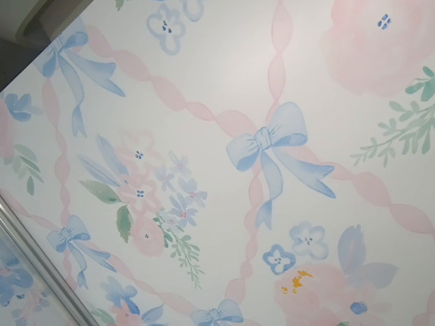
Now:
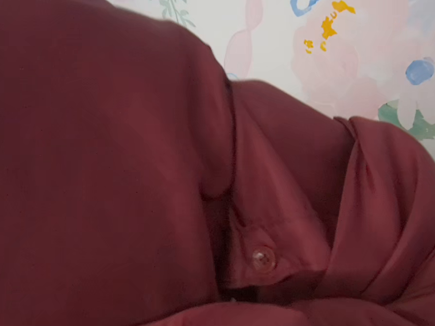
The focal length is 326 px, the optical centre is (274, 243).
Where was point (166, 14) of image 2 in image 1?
[182, 266]
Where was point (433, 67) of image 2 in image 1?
[366, 306]
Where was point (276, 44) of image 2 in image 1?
[262, 287]
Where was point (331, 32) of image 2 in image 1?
[299, 284]
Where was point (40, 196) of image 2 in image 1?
out of view
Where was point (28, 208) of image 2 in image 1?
out of view
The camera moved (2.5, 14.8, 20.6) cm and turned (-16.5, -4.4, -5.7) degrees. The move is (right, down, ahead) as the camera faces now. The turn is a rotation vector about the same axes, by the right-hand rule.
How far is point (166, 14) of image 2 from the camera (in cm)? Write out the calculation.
Same point in image 1: (182, 266)
Lens distortion: small, but non-square pixels can throw off triangulation
Estimated depth ≈ 48.6 cm
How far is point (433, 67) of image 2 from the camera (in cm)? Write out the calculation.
Same point in image 1: (366, 306)
Lens distortion: small, but non-square pixels can throw off triangulation
Estimated depth ≈ 37.7 cm
